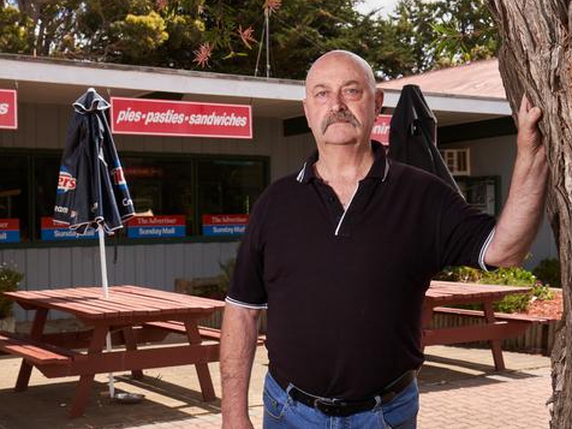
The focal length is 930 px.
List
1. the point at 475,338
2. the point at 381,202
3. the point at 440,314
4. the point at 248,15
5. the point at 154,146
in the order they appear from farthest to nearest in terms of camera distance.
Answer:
the point at 248,15 > the point at 154,146 > the point at 440,314 > the point at 475,338 > the point at 381,202

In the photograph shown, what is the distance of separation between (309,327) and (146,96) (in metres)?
9.81

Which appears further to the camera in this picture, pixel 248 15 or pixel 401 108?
pixel 248 15

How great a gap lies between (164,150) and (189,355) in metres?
6.62

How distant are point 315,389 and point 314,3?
26.9m

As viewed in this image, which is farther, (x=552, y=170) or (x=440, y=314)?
(x=440, y=314)

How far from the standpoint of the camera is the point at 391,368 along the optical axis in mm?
2694

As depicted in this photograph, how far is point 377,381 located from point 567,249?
709mm

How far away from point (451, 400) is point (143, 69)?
5.30 m

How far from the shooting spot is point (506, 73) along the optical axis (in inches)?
98.7

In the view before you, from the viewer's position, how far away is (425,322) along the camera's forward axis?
8445mm

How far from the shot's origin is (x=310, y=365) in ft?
8.93

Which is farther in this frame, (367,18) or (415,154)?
(367,18)

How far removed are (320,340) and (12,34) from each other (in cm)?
2446

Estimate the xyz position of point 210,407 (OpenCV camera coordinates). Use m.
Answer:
(-0.59, 1.52, 7.30)

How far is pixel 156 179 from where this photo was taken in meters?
13.5

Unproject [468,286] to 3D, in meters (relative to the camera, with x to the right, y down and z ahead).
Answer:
(1.78, 0.71, 9.10)

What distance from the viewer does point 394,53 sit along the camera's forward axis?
30.5 meters

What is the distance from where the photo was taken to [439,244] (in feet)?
8.80

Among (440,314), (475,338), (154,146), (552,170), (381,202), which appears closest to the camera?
(552,170)

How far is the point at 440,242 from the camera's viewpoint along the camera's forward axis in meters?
2.68

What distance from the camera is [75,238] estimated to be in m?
12.7

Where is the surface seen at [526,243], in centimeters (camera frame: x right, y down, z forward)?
(64, 8, 248)
